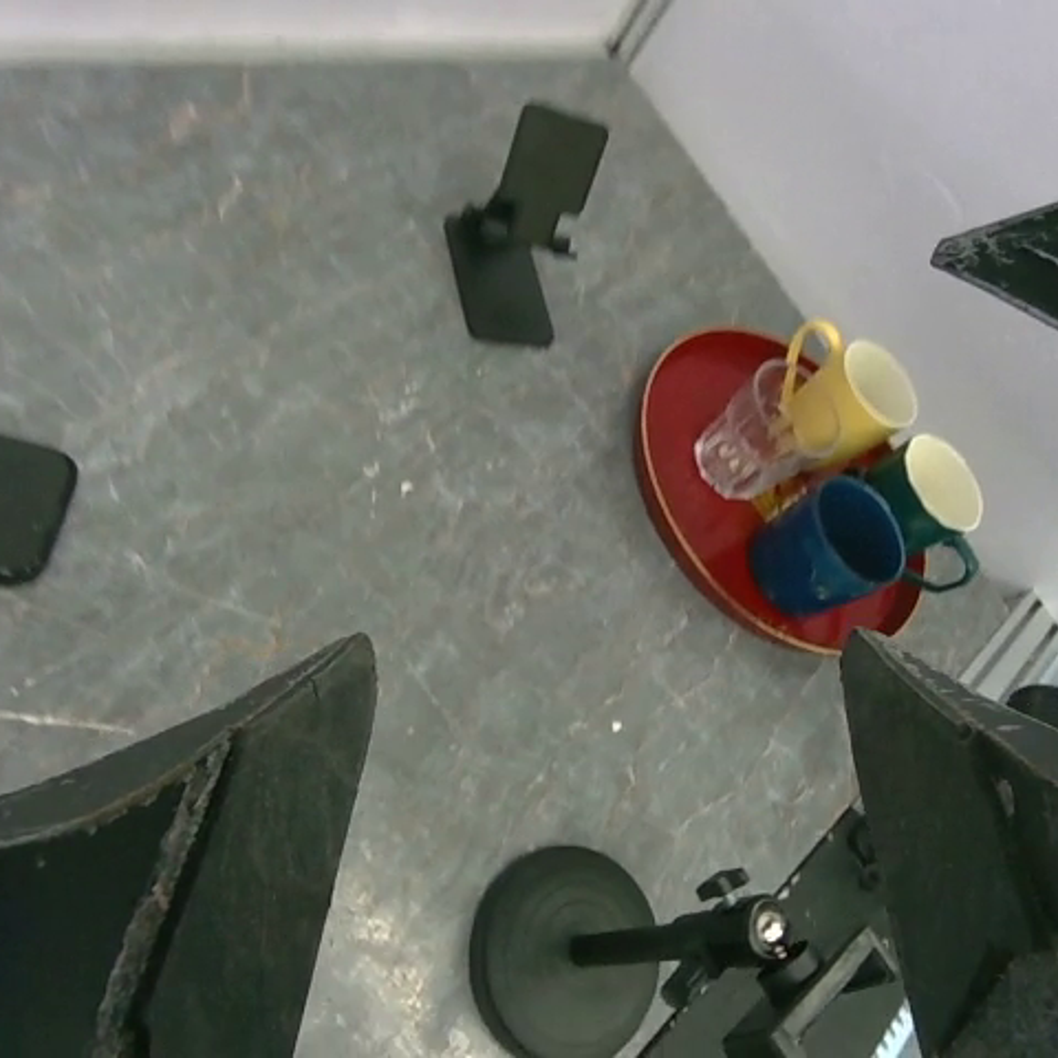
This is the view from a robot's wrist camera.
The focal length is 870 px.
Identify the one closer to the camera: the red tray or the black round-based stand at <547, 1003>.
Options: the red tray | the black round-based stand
the black round-based stand
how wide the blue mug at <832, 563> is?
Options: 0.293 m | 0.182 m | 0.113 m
0.113 m
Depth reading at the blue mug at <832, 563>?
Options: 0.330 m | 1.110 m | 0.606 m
0.606 m
